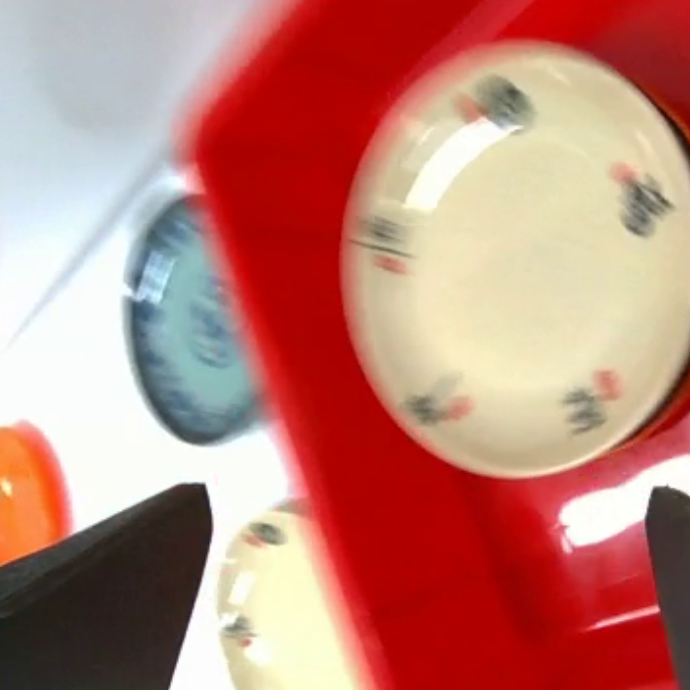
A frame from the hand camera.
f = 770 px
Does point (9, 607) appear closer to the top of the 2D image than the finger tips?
No.

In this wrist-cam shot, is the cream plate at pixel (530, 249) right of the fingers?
Yes.

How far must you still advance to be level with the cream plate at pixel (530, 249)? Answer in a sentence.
Along the tool axis, the cream plate at pixel (530, 249) sits beyond the tool tip by 14.8 cm.

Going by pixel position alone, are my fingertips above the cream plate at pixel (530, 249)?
No.

